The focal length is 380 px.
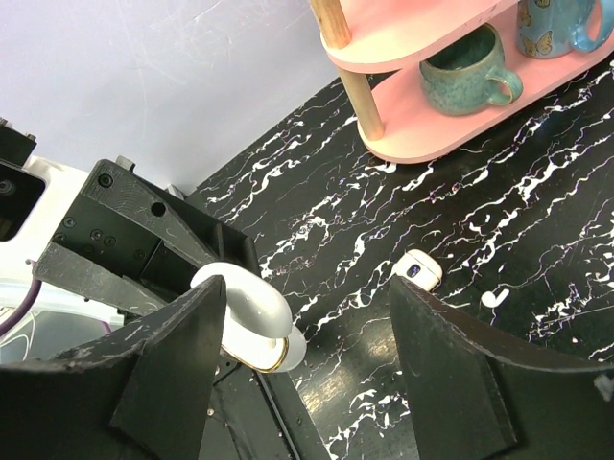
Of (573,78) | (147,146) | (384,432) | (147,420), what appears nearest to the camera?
(147,420)

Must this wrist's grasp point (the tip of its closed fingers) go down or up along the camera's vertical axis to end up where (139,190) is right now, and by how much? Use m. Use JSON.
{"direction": "up", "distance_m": 0.043}

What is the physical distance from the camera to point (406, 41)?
0.39m

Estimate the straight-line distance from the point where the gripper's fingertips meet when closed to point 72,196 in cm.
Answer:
15.2

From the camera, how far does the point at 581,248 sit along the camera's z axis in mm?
419

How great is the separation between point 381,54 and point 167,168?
480 millimetres

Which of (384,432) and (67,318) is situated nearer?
(384,432)

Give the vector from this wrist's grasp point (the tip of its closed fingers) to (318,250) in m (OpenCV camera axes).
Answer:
(0.012, 0.005, 0.404)

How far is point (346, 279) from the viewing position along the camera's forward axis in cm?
51.4

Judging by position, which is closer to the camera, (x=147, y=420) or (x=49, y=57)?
(x=147, y=420)

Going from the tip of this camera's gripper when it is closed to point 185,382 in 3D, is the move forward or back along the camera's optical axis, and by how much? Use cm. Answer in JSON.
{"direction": "back", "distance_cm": 4.9}

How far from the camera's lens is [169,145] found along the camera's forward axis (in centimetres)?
69.0

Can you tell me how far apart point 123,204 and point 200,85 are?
50.5 cm

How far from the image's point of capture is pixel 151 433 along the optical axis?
8.0 cm

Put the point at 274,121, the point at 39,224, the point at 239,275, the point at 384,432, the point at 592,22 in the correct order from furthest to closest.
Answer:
1. the point at 274,121
2. the point at 592,22
3. the point at 384,432
4. the point at 39,224
5. the point at 239,275

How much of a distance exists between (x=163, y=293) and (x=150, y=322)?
0.406 feet

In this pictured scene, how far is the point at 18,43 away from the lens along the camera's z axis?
493 millimetres

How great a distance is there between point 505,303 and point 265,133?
50.1cm

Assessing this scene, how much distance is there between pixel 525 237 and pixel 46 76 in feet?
2.23

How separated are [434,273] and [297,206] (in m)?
0.25

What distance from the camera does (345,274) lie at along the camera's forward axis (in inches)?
20.40

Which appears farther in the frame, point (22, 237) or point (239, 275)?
point (22, 237)

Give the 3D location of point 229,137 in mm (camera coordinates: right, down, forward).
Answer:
(-158, -189, 733)

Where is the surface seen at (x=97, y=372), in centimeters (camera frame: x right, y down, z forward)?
(-3.5, 2.3, 6.1)

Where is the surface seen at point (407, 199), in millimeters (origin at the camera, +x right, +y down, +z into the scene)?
(137, -49, 533)

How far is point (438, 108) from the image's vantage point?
51.9cm

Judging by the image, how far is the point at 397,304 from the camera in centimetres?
13.6
